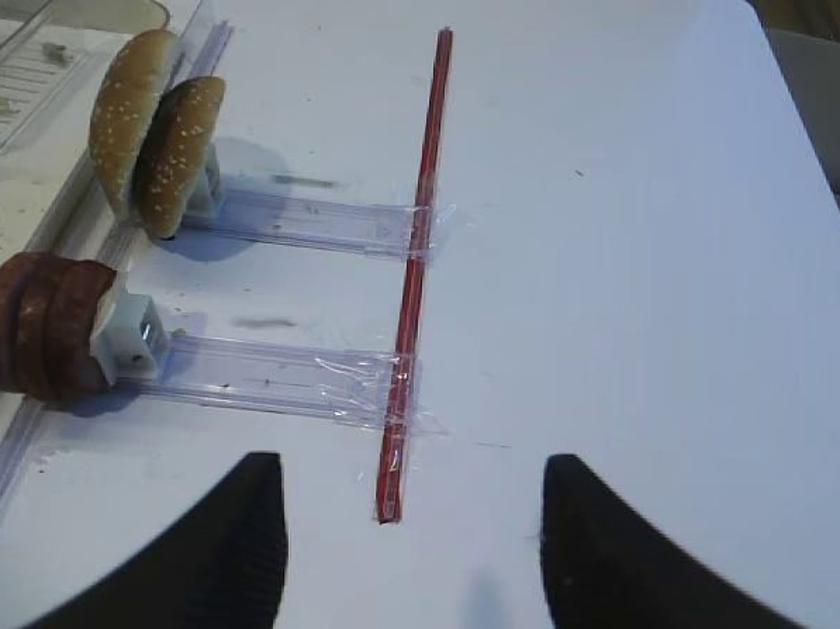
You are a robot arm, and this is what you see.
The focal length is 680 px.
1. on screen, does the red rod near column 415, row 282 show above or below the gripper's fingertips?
Above.
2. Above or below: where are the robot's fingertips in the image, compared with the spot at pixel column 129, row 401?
Below.
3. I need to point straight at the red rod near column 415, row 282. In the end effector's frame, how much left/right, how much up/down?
Right: 2 millimetres; down: 40 millimetres.
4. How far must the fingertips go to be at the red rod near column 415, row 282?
241 millimetres.
